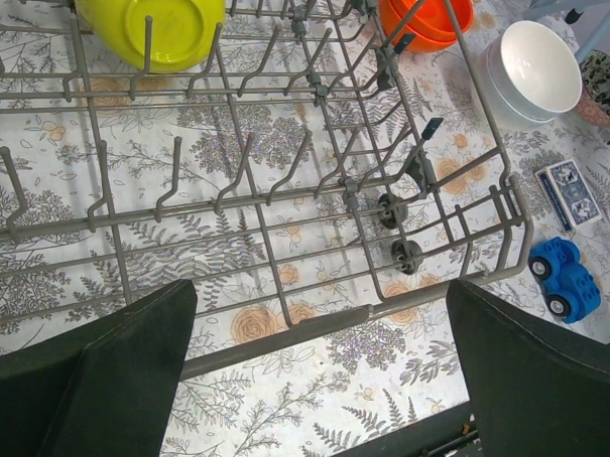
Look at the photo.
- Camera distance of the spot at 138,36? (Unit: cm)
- 32.1 centimeters
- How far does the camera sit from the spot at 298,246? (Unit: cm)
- 40.1 centimeters
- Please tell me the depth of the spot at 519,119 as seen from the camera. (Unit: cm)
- 48.4 centimeters
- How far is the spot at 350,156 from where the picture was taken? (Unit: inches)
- 17.8 inches
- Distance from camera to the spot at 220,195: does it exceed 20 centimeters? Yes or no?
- yes
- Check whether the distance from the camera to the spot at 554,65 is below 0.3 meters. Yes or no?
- no
